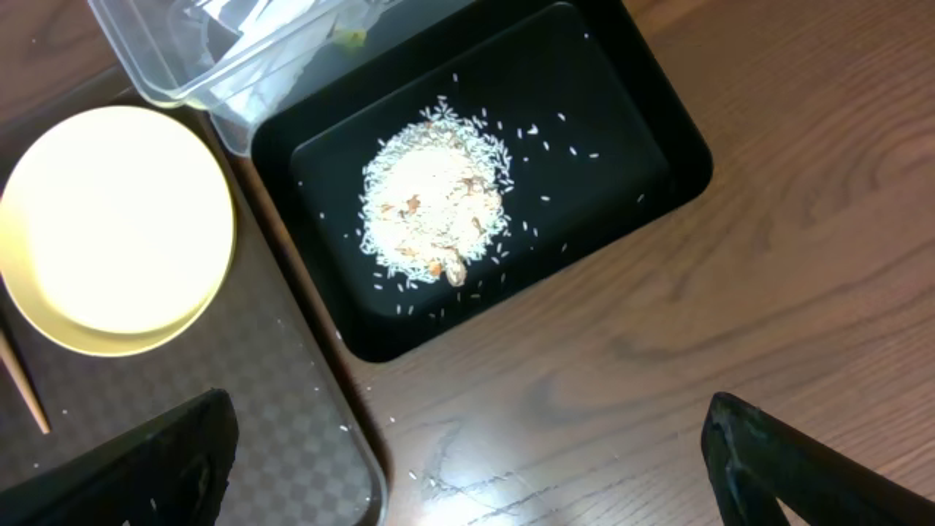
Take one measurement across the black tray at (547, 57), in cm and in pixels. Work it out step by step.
Actual size ≈ 27.8 cm
Edges: (300, 252), (654, 63)
Size in the image = √((654 − 300)² + (252 − 63)²) = 401 px
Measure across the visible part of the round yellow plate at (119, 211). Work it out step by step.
Actual size ≈ 18.7 cm
Edges: (116, 107), (116, 355)
Size in the image = 355 − 107 = 248 px
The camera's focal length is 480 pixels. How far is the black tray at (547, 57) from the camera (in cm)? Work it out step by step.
Distance from the camera = focal length × actual size / size in the image = 480 × 27.8 / 401 = 33.3 cm
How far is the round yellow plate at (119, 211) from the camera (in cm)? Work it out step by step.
Distance from the camera = focal length × actual size / size in the image = 480 × 18.7 / 248 = 36.2 cm
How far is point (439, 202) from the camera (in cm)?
35.0
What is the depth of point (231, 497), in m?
0.356
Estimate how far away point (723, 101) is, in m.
0.342
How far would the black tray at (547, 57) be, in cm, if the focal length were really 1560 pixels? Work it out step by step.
Distance from the camera = focal length × actual size / size in the image = 1560 × 27.8 / 401 = 108.1 cm
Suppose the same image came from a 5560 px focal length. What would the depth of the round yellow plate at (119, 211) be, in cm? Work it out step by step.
Distance from the camera = focal length × actual size / size in the image = 5560 × 18.7 / 248 = 419.2 cm
